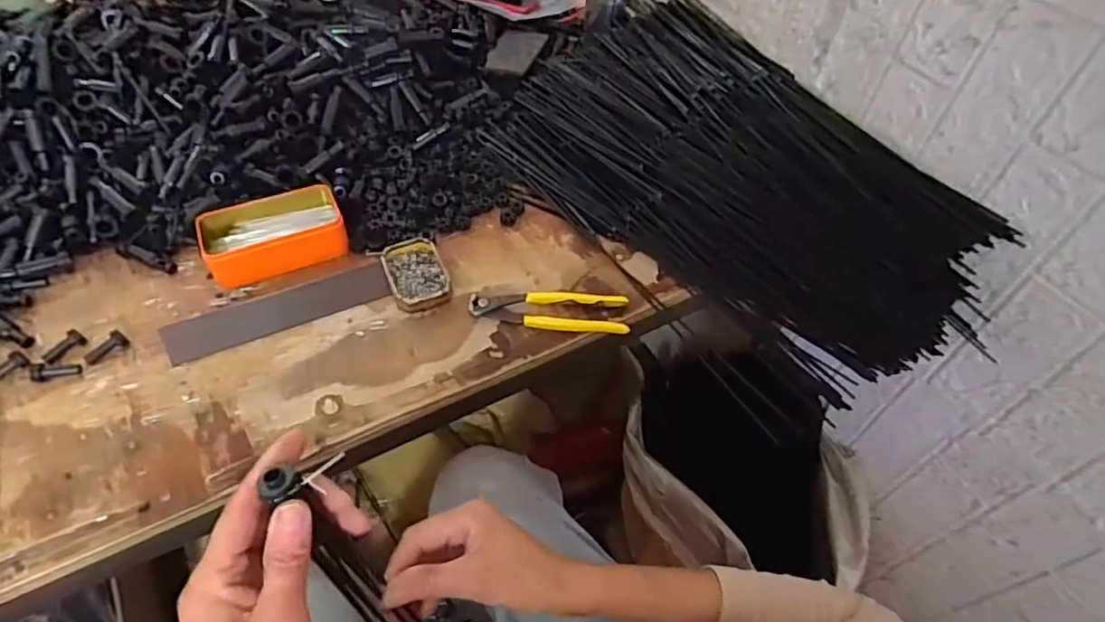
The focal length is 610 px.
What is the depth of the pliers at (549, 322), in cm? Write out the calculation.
Opposite edges: (469, 297), (625, 305)
Physical span across the line of sight ~ 16.6 cm
Apparent span = sqrt((625 - 469)**2 + (305 - 297)**2) = 156 px
Depth = focal length * physical span / apparent span = 610 * 16.6 / 156 = 64.9 cm
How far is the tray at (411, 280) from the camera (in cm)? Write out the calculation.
Opposite edges: (404, 241), (429, 308)
Physical span across the line of sight ~ 7.8 cm
Apparent span = sqrt((429 - 404)**2 + (308 - 241)**2) = 72 px
Depth = focal length * physical span / apparent span = 610 * 7.8 / 72 = 66.1 cm
